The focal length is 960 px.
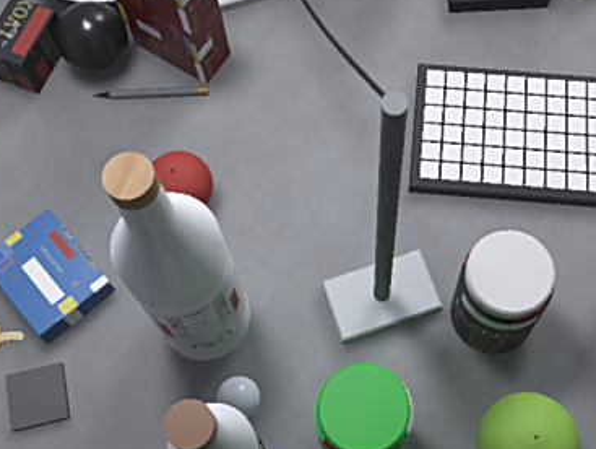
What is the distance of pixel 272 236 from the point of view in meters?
0.862

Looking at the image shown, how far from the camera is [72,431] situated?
31.91 inches

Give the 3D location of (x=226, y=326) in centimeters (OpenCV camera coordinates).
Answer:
(-5.6, 8.0, 76.5)

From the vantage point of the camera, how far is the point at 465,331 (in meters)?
0.784

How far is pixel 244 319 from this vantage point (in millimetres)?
808

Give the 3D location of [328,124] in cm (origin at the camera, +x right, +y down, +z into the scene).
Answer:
(2.9, -9.4, 89.9)

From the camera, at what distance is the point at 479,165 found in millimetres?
859

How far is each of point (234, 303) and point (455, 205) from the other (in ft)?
0.770

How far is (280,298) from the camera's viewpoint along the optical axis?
0.840 meters

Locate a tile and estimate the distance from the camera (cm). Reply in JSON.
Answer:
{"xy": [38, 397], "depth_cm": 81.5}

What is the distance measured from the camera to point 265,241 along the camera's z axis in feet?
2.823

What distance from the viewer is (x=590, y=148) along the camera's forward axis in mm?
855

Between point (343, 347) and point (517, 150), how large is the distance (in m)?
0.239

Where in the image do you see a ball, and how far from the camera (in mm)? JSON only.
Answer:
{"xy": [239, 394], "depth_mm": 777}
